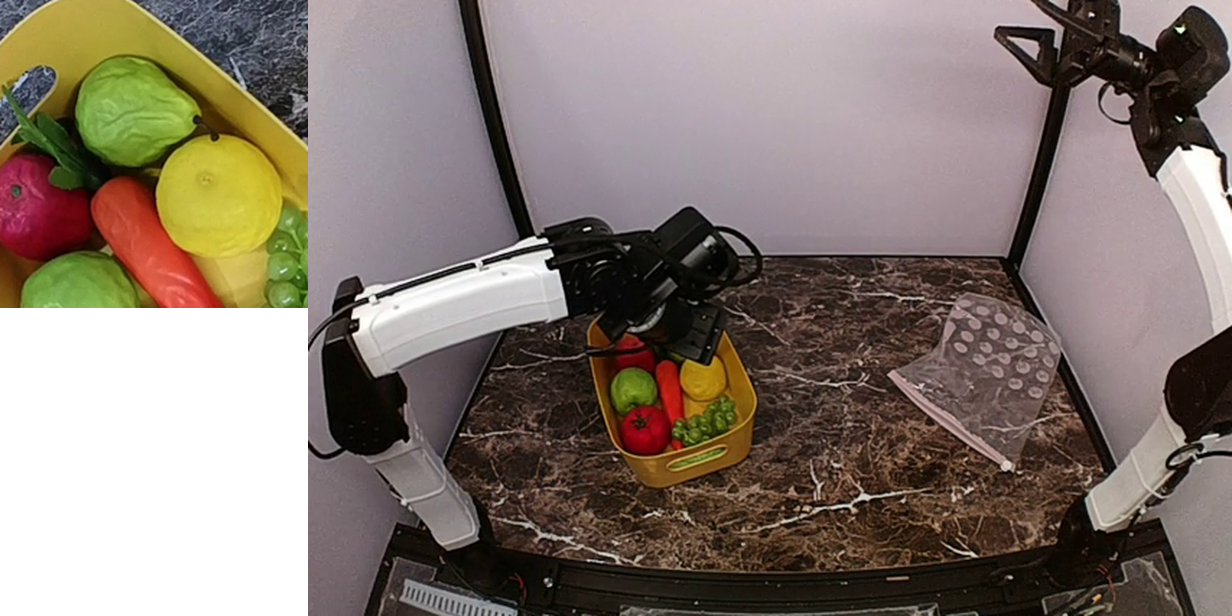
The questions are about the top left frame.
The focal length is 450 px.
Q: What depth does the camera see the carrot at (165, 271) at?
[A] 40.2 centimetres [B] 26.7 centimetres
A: [B]
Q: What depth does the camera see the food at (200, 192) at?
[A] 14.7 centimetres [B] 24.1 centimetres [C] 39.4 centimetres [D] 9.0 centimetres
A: [B]
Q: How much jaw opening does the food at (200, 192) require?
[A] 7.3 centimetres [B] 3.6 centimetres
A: [A]
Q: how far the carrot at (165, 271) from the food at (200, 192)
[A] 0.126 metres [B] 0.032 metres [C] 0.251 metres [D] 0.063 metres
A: [D]
